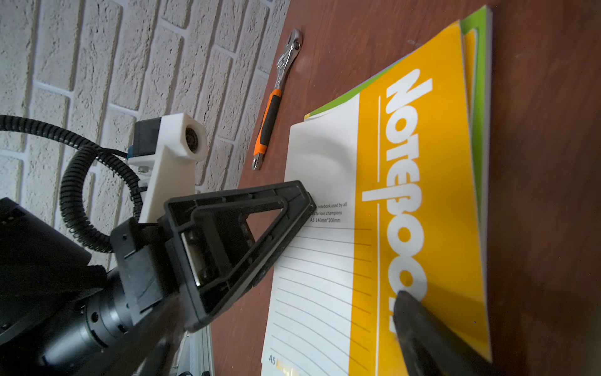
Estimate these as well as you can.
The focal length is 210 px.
- how far is the yellow notebook at <380, 154> off the gripper centerline, left or right? Report lengths in cm.
= 5.6 to the right
- Approach-axis distance from fingertips to the yellow notebook at <380, 154>, please. Report lengths in cm. Number only.
= 6.5
- you need to point at the yellow notebook at <380, 154> - up or down in your camera picture?
= up
